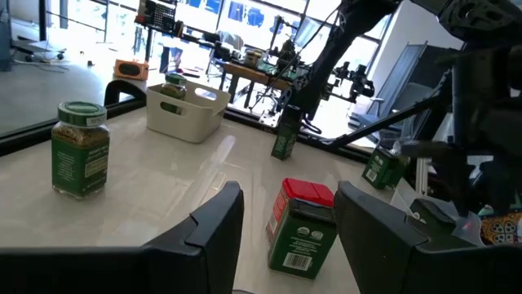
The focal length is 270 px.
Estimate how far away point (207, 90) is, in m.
0.790
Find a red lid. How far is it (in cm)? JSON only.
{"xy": [312, 192], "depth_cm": 32.6}
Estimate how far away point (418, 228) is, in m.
0.066
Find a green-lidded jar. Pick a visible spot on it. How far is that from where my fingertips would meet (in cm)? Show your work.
Where the fingertips would meet: pixel (288, 196), depth: about 11.0 cm
Green-lidded jar: pixel (80, 131), depth: about 31.8 cm
Forward = object depth - fingertip depth = 31.8 - 11.0 = 20.8 cm
Right of the fingertips: about -23.3 cm
Down from the fingertips: about -4.2 cm
Total distance = sqrt(forward^2 + right^2 + down^2) = sqrt(20.8^2 + (-23.3)^2 + (-4.2)^2) = 31.5 cm
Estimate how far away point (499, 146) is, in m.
0.304
